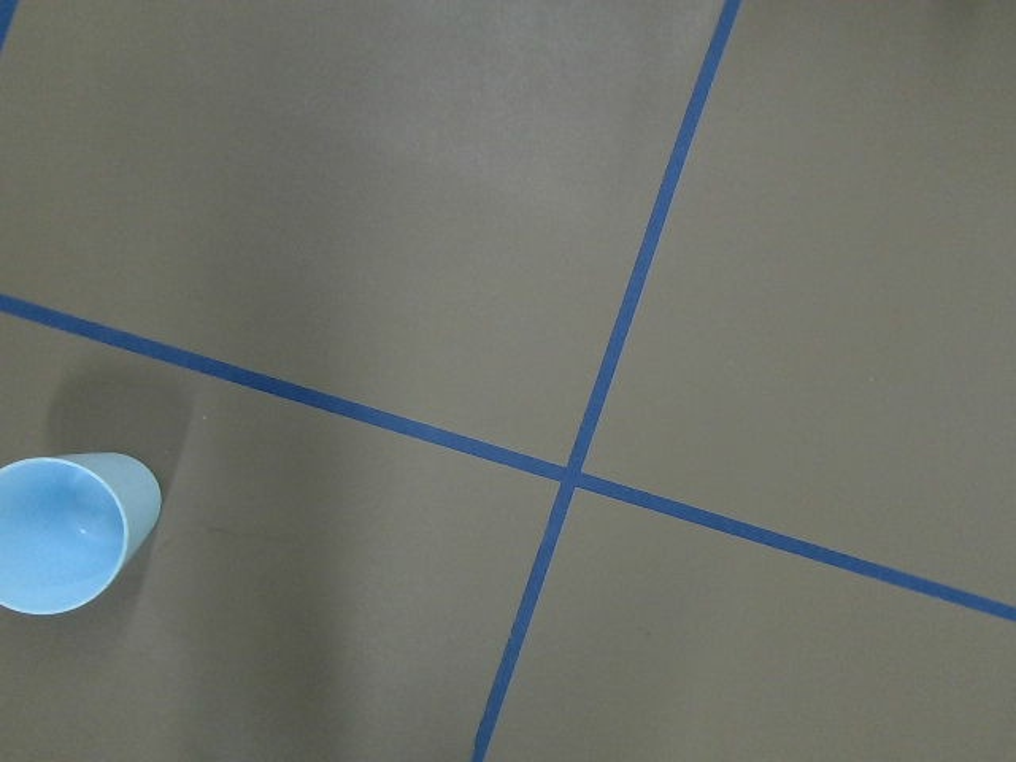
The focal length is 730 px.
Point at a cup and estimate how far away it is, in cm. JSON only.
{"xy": [80, 515], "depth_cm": 43.1}
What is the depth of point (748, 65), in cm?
47.2
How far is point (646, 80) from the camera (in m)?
0.464
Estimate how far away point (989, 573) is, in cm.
51.7
